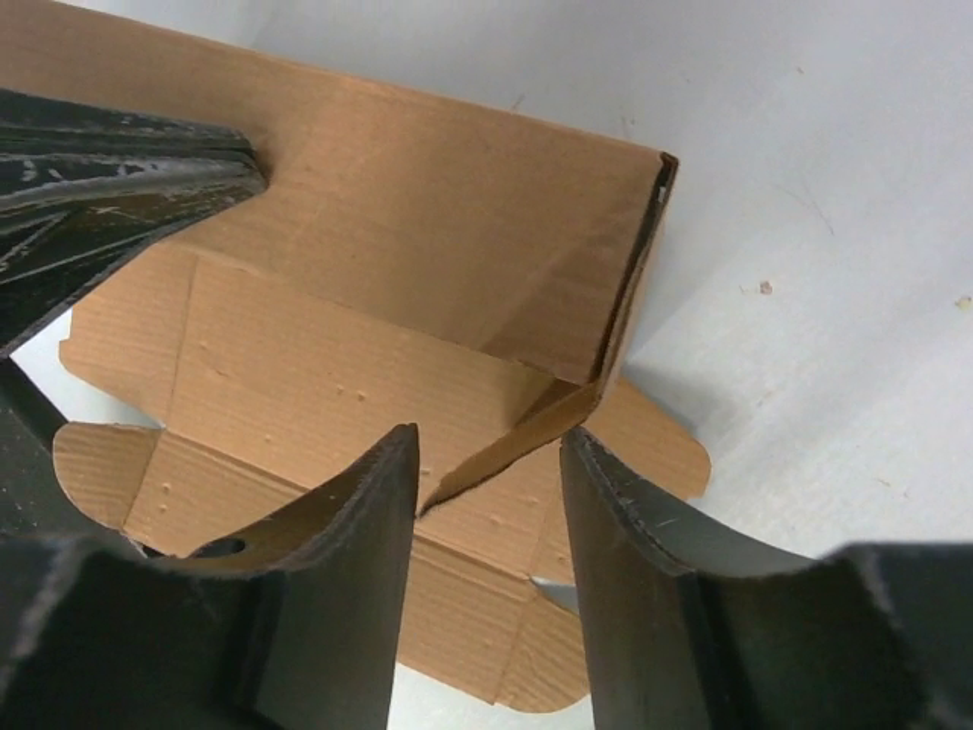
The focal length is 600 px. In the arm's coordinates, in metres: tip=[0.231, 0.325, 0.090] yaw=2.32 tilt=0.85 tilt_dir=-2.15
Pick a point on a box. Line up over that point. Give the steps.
Box: at (434, 266)
Going straight down, the gripper lands at: (540, 403)
Offset right in the image ≈ -0.002 m
Offset up in the image ≈ 0.040 m
Image right, in the arm's axes = (cos(yaw), sin(yaw)) = (cos(2.32), sin(2.32)) = (-0.681, 0.732)
Image up, in the arm's axes = (-sin(yaw), cos(yaw)) = (-0.732, -0.681)
Move = offset right × image right + offset up × image up = -0.002 × (-0.681, 0.732) + 0.040 × (-0.732, -0.681) = (-0.028, -0.029) m
Goal = tip + move = (0.231, 0.325) + (-0.028, -0.029) = (0.203, 0.296) m
Length of the move = √((-0.028)² + (-0.029)²) = 0.040 m
Lined up before moving (within 0.02 m)? 0.040 ≥ 0.02, so no
